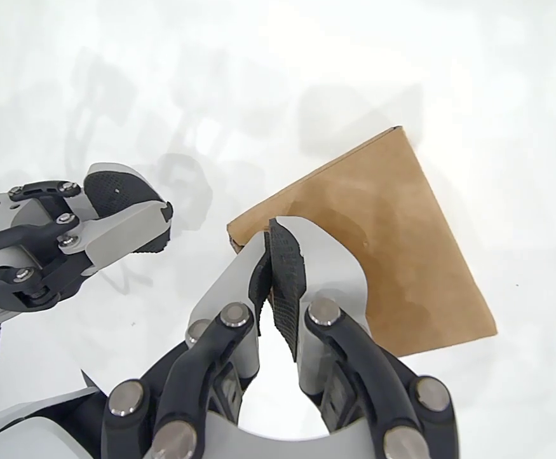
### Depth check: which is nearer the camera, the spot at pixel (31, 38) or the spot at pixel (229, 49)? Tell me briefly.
The spot at pixel (229, 49), it seems.

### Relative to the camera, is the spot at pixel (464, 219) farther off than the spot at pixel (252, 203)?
Nope

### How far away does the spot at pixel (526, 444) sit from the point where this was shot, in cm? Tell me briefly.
About 18.5cm.

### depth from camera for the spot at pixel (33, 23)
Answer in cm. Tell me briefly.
It's 24.0cm away.

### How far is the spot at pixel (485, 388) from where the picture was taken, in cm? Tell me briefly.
Maybe 18.7cm.

